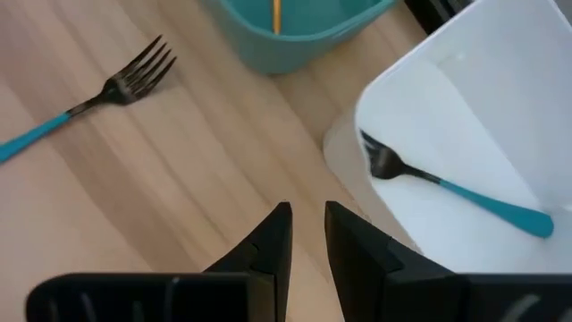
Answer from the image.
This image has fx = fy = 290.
Q1. In the photo, does the white bin at pixel (500, 98) appear to the left of the hand? Write 1 for yes and 0 for no.
A1. 0

Q2. Where along the depth axis is the white bin at pixel (500, 98), counting from the camera, in centimeters? A rough figure will do. Digits only.
A2. 21

